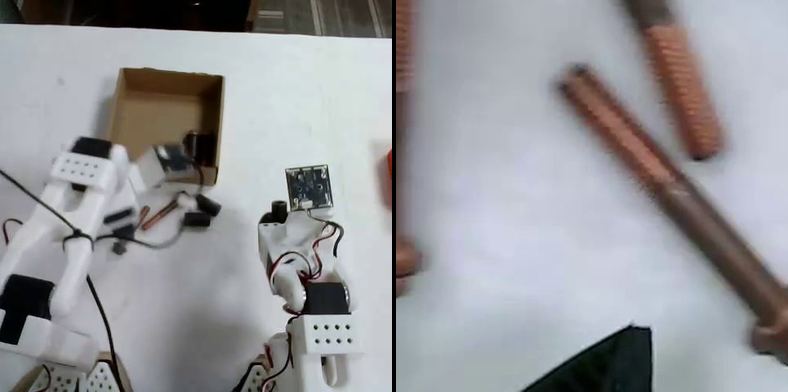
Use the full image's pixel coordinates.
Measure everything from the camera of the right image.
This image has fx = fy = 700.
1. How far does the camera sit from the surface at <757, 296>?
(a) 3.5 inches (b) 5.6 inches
(b) 5.6 inches
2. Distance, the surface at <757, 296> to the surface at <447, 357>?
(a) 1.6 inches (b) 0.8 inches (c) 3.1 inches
(c) 3.1 inches
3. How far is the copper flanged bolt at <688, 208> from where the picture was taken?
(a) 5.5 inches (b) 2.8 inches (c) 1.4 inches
(a) 5.5 inches
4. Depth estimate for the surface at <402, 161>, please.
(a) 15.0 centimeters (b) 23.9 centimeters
(a) 15.0 centimeters
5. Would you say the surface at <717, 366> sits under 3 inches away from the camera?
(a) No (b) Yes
(a) No
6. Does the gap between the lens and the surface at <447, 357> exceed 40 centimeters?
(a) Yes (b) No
(b) No
